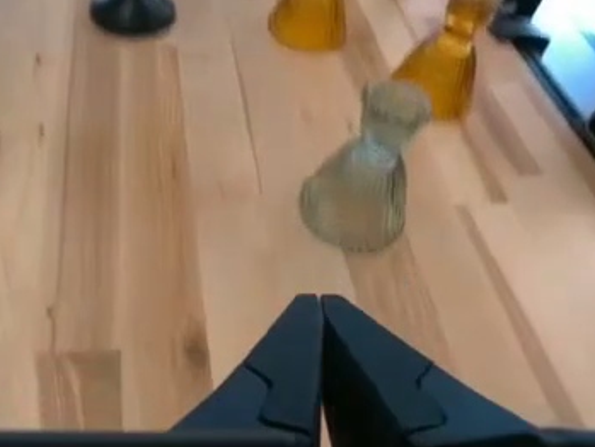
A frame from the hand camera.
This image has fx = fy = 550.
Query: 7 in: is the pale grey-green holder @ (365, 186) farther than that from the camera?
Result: Yep
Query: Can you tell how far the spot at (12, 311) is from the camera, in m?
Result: Around 0.281 m
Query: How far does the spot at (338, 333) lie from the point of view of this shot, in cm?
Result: Around 8.7 cm
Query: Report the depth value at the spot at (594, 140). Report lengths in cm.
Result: Around 45.8 cm
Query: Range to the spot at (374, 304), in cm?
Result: Around 33.0 cm
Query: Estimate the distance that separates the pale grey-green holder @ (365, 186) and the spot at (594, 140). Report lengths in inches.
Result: Around 9.4 in
